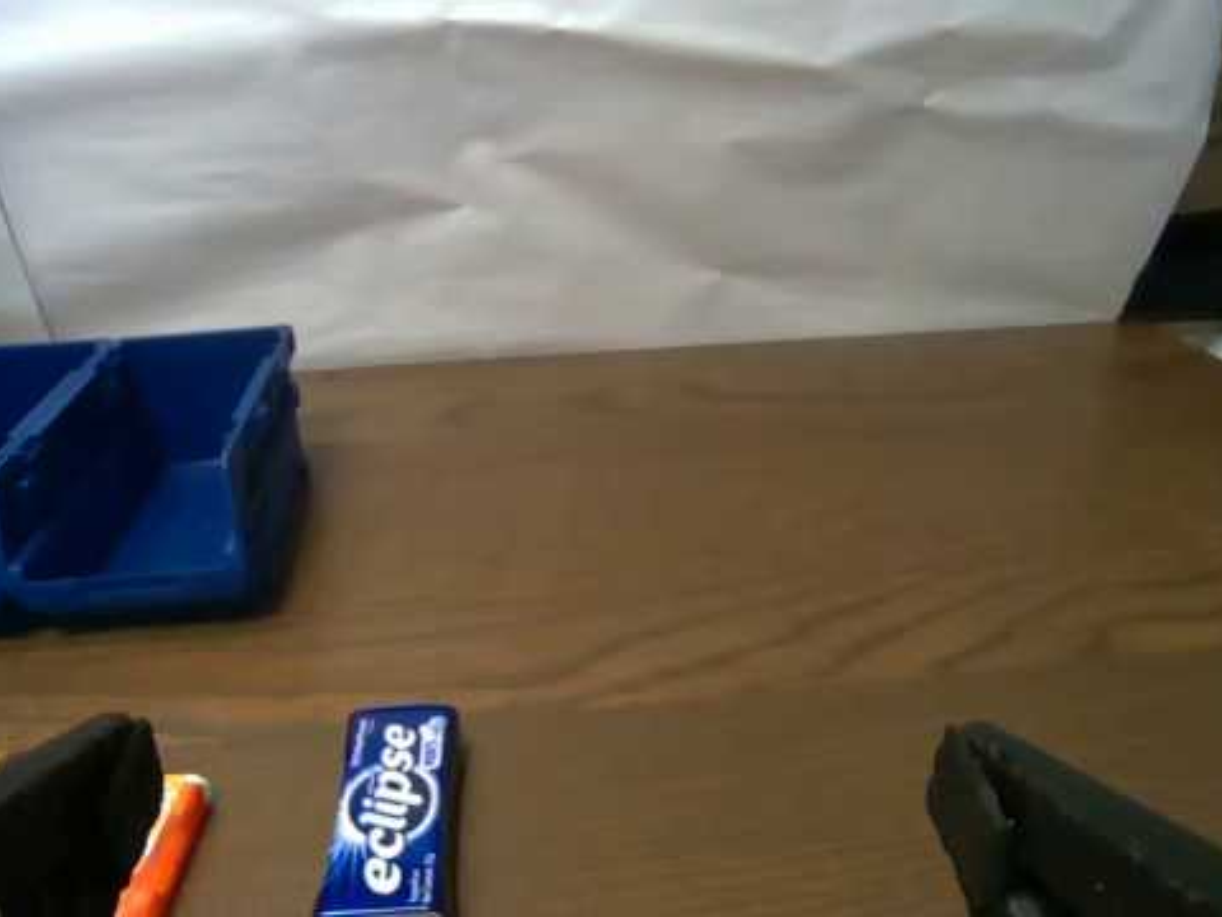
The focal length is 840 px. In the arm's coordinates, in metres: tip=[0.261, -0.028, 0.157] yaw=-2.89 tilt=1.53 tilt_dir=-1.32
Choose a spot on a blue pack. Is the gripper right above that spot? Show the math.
Blue pack: pixel (388, 813)
Spot straight below the gripper: below the picture
Offset right in the picture: about -0.059 m
Offset up in the picture: about 0.098 m
Picture right, in the arm's axes = (cos(yaw), sin(yaw)) = (cos(-2.89), sin(-2.89)) = (-0.969, -0.249)
Picture up, in the arm's axes = (-sin(yaw), cos(yaw)) = (0.249, -0.969)
Move = offset right * picture right + offset up * picture up = -0.059 * (-0.969, -0.249) + 0.098 * (0.249, -0.969) = (0.082, -0.080) m
Target = tip + move = (0.261, -0.028) + (0.082, -0.080) = (0.343, -0.108) m
Distance to move = sqrt(0.082^2 + (-0.080)^2) = 0.115 m
Lined up (within 0.02 m)? 0.115 >= 0.02, so no
